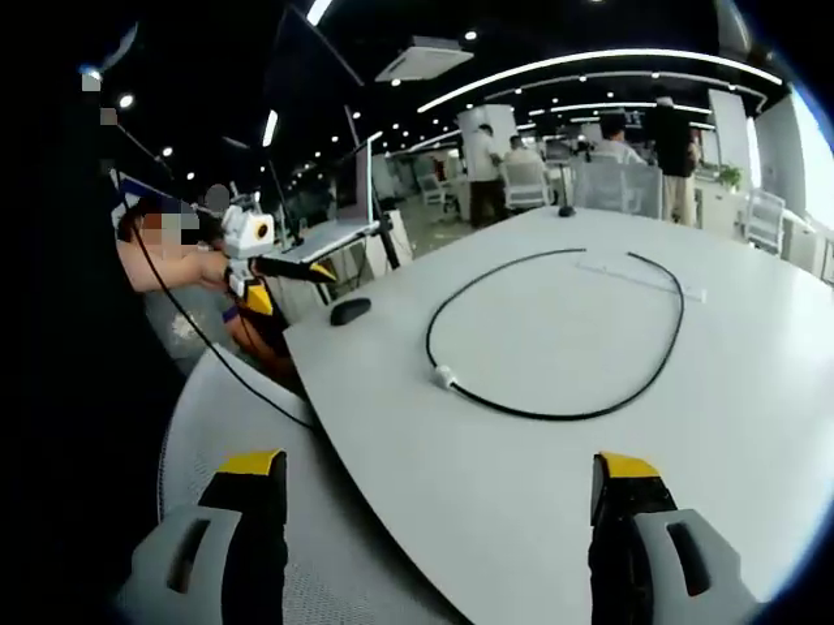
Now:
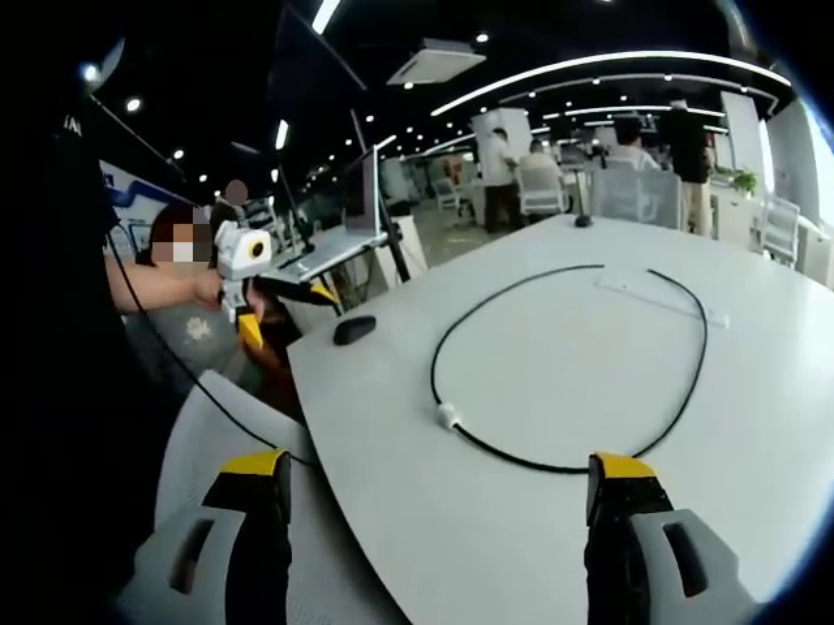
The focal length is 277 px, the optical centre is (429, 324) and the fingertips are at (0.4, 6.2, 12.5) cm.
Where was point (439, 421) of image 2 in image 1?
[436, 381]
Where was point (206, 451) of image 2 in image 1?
[212, 428]
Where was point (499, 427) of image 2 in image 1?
[493, 385]
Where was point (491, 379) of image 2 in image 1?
[483, 345]
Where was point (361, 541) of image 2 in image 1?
[364, 490]
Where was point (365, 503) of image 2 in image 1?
[368, 463]
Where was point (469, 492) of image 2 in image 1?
[468, 441]
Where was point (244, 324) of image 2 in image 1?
[254, 294]
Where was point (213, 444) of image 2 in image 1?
[219, 419]
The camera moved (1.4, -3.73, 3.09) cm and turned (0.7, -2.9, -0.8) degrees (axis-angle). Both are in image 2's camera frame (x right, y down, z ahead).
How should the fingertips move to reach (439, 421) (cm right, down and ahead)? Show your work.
Match in image 1: (436, 381)
Lens distortion: too large to triangulate
Estimated depth ≈ 32.2 cm
Right of the camera ≈ 1.3 cm
Down from the camera ≈ 11.9 cm
Offset = (right, down, depth) − fingertips = (1.3, 11.9, 32.2) − (0.4, 6.2, 12.5) = (0.9, 5.7, 19.7) cm
Would closing now pinch that exact spot? no
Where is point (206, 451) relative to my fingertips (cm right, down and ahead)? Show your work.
Match in image 1: (212, 428)
Lens distortion: too large to triangulate
Estimated depth ≈ 19.9 cm
Right of the camera ≈ -23.7 cm
Down from the camera ≈ 13.6 cm
Offset = (right, down, depth) − fingertips = (-23.7, 13.6, 19.9) − (0.4, 6.2, 12.5) = (-24.1, 7.4, 7.4) cm
Would closing now pinch that exact spot? no
